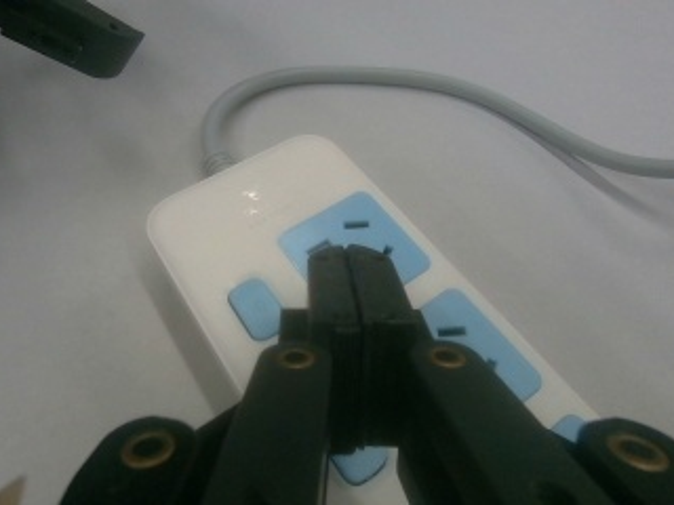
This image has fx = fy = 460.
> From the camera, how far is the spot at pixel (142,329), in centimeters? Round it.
15 centimeters.
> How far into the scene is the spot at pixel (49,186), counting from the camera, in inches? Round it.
7 inches.
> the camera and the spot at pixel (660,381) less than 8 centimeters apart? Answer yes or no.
No.
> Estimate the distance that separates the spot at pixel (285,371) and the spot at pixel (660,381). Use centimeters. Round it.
14 centimeters.
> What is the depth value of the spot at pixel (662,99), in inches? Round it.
9 inches.
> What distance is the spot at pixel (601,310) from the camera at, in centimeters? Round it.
17 centimeters.
